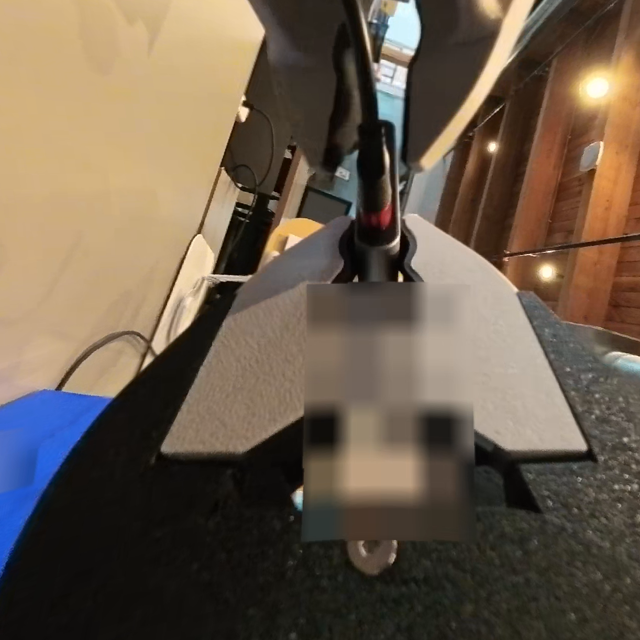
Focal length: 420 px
Q1. Measure the point at (x=139, y=188) to the plug near (x=373, y=213), straight line. In centimeters, please.
A1. approx. 34.4 cm

Q2. Which is at a greater distance from the camera, the point at (x=558, y=16) or the plug near (x=373, y=213)?
A2. the point at (x=558, y=16)

Q3. How far away does the point at (x=86, y=389) sit from the point where this was shot in centimeters?
A3. approx. 43.9 cm

Q4. How far into the scene is the point at (x=139, y=188), counting from the camera in centimeters?
A4. approx. 38.3 cm

